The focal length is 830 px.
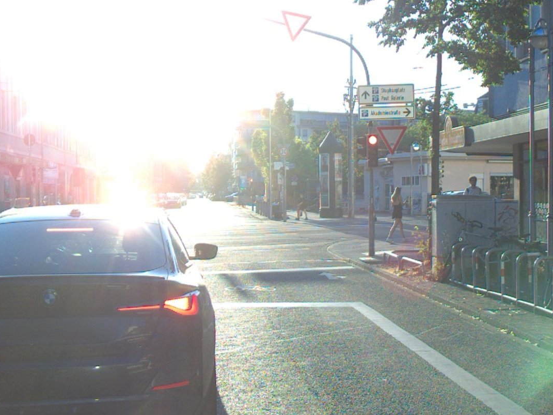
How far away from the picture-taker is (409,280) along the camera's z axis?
15.0m

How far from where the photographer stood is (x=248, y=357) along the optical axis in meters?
8.08

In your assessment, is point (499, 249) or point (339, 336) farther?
point (499, 249)

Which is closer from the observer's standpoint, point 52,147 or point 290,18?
point 290,18

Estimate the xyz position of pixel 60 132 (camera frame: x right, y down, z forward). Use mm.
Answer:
(-16301, -5449, 64572)

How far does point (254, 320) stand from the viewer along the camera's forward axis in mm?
10719

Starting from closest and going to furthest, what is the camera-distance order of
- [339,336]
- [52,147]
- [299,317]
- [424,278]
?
[339,336], [299,317], [424,278], [52,147]

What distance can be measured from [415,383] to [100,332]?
3258 mm

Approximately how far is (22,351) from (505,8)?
13.6m

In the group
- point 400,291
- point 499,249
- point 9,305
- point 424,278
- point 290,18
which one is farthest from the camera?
point 290,18

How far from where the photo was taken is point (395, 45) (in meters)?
16.0

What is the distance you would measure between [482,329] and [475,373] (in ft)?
8.99

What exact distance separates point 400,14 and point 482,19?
1622 millimetres

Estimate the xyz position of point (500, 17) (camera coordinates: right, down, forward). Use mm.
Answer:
(4252, -3426, 15505)

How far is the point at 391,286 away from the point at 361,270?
347 centimetres

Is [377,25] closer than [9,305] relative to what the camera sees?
No

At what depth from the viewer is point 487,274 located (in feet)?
48.7

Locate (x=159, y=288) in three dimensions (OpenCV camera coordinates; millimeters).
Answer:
(-652, 433, 4753)

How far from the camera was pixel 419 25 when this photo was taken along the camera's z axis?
1532 cm

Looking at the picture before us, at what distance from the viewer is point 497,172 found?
58.6 m

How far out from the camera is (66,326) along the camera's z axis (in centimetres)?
480

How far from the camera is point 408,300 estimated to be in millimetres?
12854

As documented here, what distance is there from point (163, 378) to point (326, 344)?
14.3 ft
